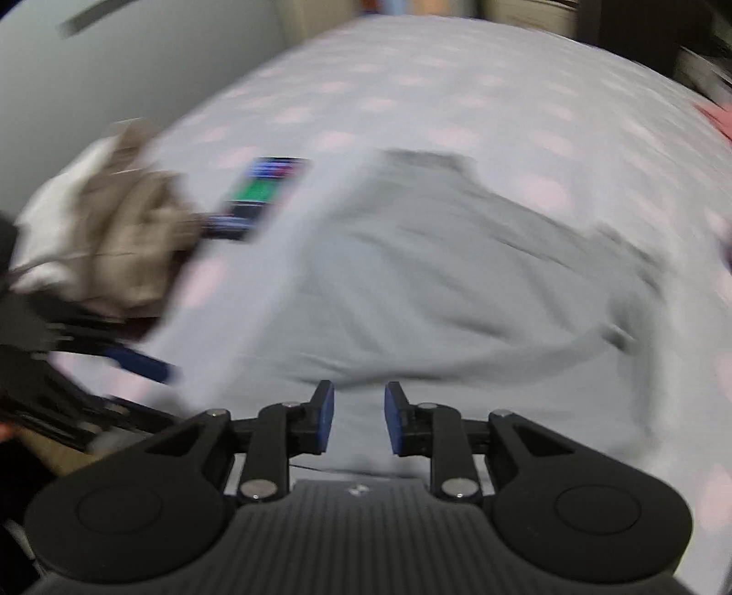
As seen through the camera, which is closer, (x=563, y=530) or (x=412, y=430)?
(x=563, y=530)

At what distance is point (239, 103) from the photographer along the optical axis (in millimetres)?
727

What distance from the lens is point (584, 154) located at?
425mm

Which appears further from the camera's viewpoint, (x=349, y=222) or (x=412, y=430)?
(x=349, y=222)

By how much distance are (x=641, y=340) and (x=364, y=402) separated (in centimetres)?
29.1

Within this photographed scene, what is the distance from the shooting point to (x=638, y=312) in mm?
281

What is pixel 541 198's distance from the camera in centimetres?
38.2

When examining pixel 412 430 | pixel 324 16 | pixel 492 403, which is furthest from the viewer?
pixel 324 16

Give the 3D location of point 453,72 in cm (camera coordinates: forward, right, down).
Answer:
(62.9, 21.1, -54.6)

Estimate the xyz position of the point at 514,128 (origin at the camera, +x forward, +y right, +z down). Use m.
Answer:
(0.474, 0.256, -0.304)

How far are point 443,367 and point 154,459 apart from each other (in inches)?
10.20

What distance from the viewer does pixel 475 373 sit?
28.1 cm

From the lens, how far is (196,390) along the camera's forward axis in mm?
318

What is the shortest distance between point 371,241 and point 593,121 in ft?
1.762

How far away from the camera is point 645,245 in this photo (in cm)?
32.2

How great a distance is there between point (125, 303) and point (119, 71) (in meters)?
1.498

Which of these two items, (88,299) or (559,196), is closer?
(88,299)

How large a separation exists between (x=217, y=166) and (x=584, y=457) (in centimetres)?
64.9

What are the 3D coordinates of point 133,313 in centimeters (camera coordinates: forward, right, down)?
(34.7, -27.5, 0.4)

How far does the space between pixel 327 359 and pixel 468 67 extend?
76.4 cm

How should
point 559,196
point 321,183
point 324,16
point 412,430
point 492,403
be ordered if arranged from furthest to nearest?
1. point 324,16
2. point 321,183
3. point 559,196
4. point 492,403
5. point 412,430

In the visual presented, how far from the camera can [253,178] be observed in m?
0.475

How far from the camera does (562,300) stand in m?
0.304
